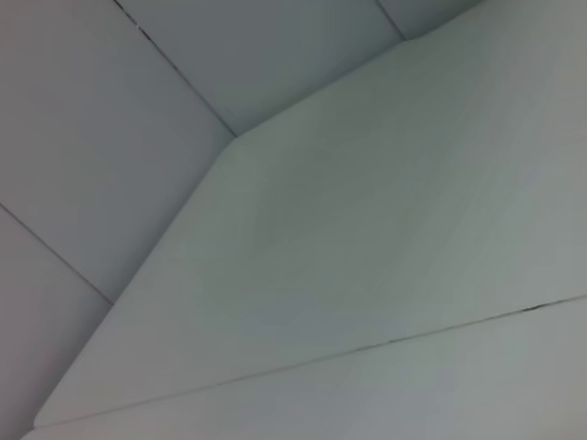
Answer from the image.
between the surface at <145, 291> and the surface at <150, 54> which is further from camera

The surface at <150, 54>

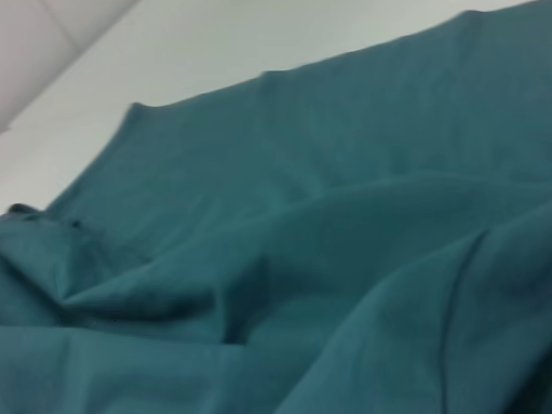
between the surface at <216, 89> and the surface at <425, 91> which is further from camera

The surface at <216, 89>

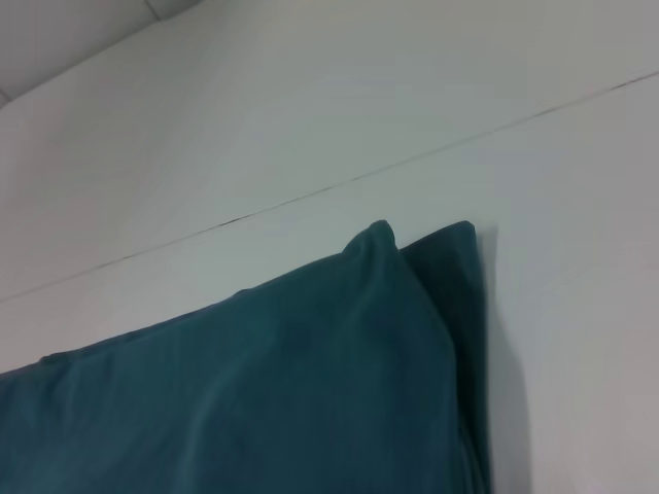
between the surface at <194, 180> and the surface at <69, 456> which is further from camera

The surface at <194, 180>

